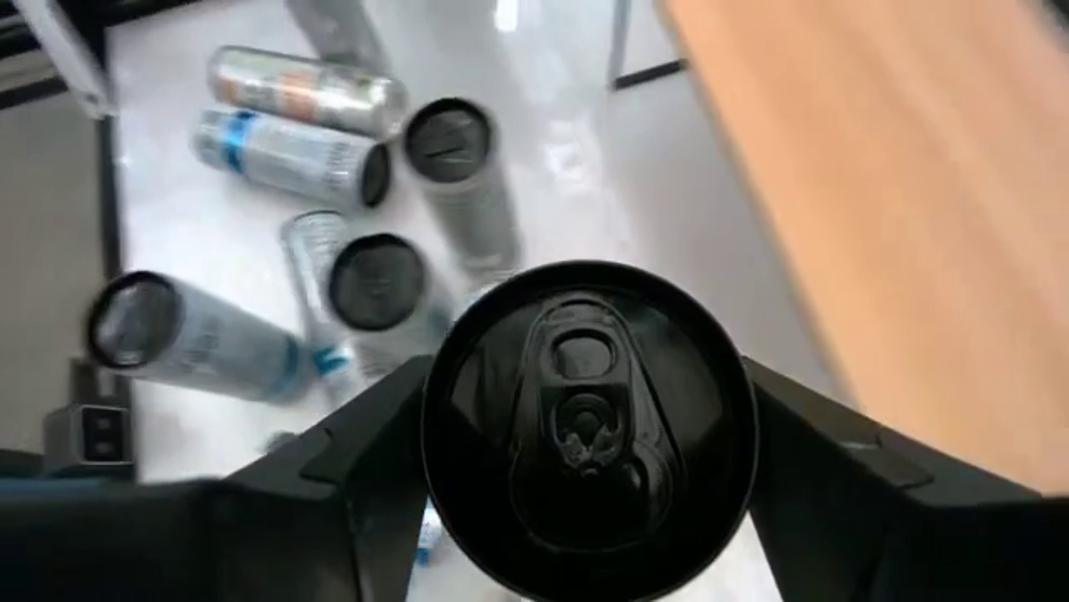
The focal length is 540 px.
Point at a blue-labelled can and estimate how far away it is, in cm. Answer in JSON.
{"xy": [169, 335], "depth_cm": 27.7}
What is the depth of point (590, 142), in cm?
47.3
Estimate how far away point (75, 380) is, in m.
0.40
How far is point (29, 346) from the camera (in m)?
0.45
